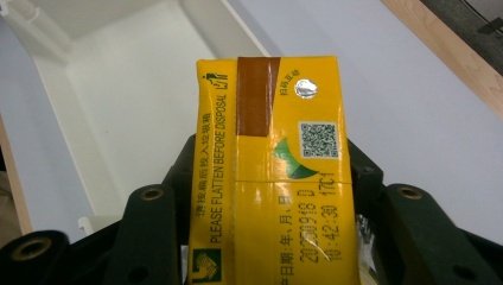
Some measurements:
Please work out how wide the QR code is. 1.0 centimeters
Which is farther out, the white plastic tray or the QR code? the white plastic tray
What depth does the camera see the yellow carton at? 6.9 centimeters
What's the as-the-crow-flies distance from the QR code seen at <317, 132> to the yellow carton seen at <273, 230>? 3.1 centimeters
